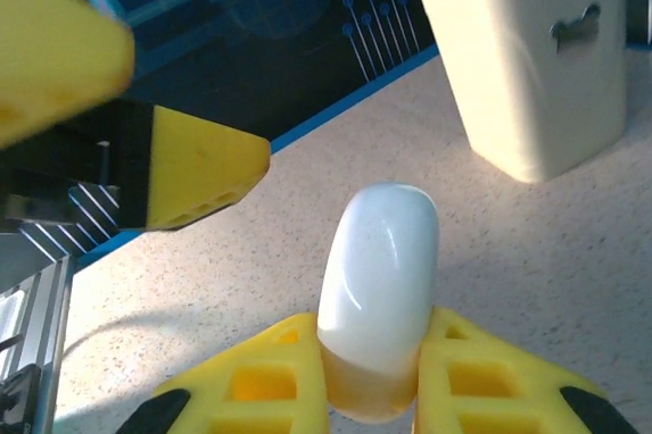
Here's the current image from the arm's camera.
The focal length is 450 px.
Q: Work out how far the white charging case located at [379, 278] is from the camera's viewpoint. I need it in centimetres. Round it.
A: ~8 centimetres.
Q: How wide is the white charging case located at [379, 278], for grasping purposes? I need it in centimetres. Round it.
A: ~2 centimetres.
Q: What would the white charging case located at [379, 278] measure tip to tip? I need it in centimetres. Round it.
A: ~4 centimetres.
